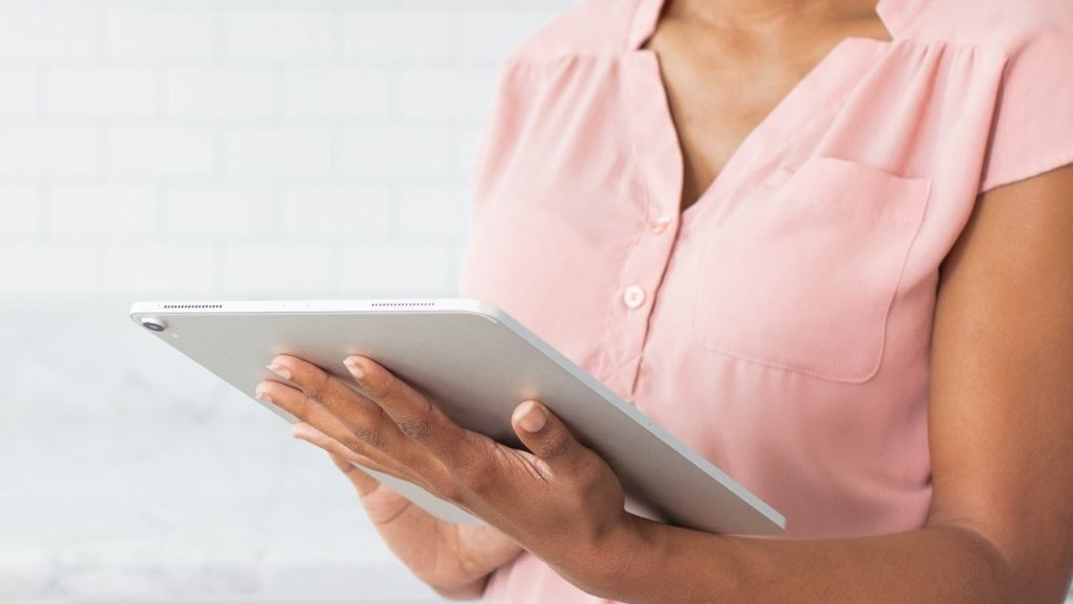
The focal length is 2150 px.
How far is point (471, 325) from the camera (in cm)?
87.0
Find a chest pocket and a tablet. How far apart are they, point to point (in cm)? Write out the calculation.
Chest pocket: pixel (811, 270), depth ≈ 109.3 cm
Tablet: pixel (463, 390), depth ≈ 92.4 cm
Offset across the image ≈ 17.9 cm
Depth offset = 109.3 - 92.4 = 16.9 cm
Distance = sqrt(offset across the image^2 + depth offset^2) = sqrt(17.9^2 + 16.9^2) = 24.6 cm
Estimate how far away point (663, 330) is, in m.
1.13
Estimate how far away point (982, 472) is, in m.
1.03
